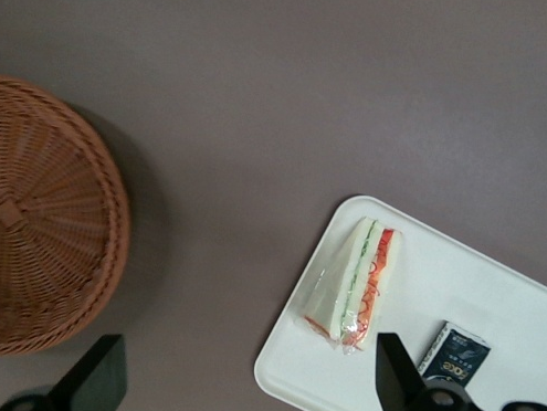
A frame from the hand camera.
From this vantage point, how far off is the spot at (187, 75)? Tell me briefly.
The depth is 471 mm.
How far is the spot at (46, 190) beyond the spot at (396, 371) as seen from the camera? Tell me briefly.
Close to 366 mm.
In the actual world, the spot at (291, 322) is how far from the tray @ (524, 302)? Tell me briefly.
It's about 274 mm.
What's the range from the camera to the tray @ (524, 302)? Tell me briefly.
Its depth is about 479 mm.
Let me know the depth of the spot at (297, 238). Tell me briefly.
Somewhere near 491 mm.
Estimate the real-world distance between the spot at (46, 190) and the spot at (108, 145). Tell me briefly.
roughly 82 mm
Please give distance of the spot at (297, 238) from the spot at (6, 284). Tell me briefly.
It comes to 334 mm.
